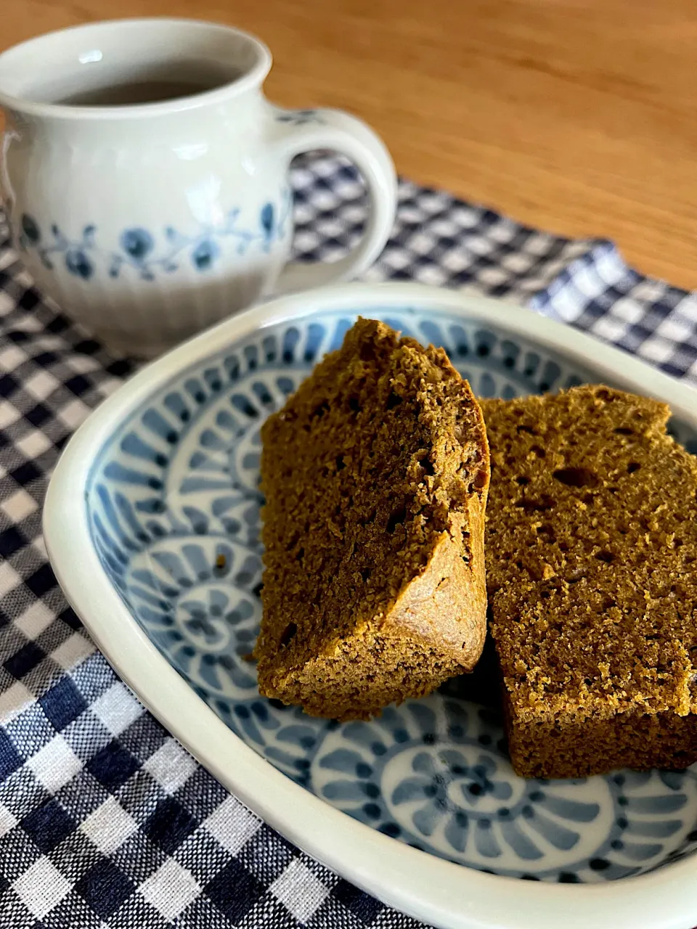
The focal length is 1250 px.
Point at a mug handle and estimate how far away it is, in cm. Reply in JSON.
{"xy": [372, 173], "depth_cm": 34.2}
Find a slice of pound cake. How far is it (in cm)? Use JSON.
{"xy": [372, 528], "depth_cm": 27.4}
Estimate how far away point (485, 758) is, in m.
0.280
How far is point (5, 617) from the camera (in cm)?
30.7
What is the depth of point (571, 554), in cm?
28.4
